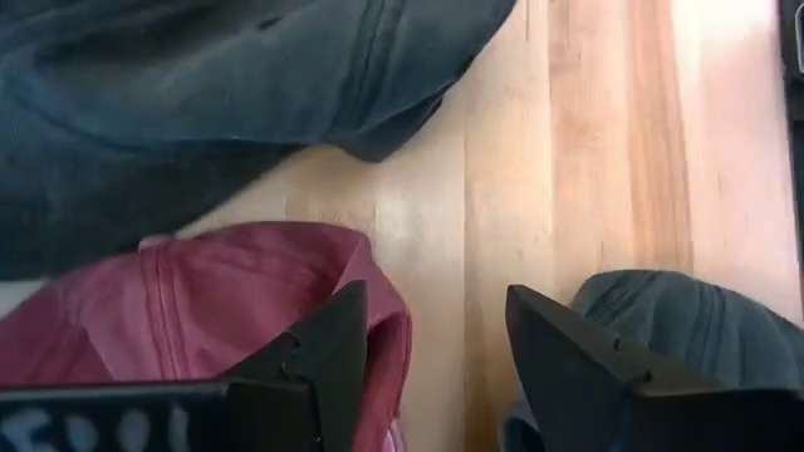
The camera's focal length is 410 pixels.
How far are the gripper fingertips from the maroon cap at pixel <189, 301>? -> 11 centimetres
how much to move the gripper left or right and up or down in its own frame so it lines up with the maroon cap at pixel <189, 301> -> 10 centimetres to the left; 3 centimetres down
